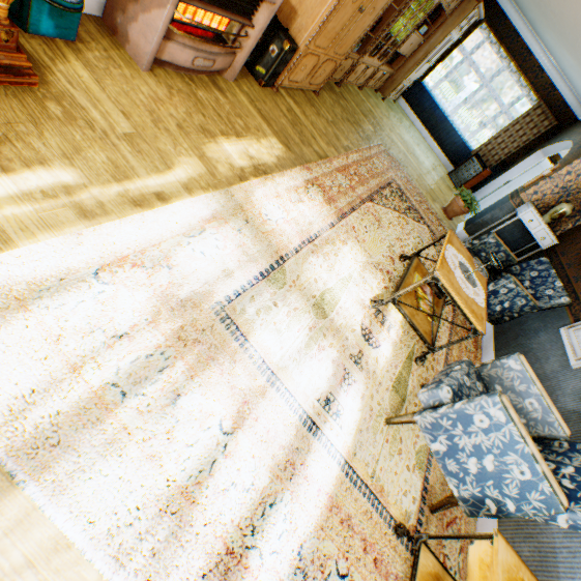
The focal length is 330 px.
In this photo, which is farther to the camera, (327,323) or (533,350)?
(533,350)

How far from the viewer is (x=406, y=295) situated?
10.8 feet

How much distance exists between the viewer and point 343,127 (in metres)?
5.37

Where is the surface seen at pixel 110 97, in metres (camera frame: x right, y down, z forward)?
(-1.24, -1.33, 2.33)

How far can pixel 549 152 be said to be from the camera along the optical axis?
8360 millimetres

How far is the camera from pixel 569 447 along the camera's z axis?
7.61 feet

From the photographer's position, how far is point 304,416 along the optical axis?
6.75 feet

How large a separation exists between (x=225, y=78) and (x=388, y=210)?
8.91 feet

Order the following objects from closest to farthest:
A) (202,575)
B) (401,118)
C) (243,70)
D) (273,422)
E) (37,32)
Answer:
(202,575) < (273,422) < (37,32) < (243,70) < (401,118)

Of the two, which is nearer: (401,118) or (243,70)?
(243,70)

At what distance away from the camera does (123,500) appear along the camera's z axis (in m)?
1.30

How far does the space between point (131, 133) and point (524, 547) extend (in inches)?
160

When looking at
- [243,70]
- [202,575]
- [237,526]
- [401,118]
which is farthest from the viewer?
[401,118]

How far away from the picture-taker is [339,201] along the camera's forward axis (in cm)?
386

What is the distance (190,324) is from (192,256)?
470 millimetres

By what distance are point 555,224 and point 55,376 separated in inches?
306

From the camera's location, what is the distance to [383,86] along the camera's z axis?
834cm

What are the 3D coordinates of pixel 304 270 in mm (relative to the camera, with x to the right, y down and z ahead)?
(125, -163, 2765)

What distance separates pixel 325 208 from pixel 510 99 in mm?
80212

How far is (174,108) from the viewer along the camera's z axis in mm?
2740

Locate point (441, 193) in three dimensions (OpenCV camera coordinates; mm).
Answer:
(3678, -2357, 7970)

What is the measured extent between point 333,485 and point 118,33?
362cm

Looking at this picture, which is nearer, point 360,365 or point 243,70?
point 360,365
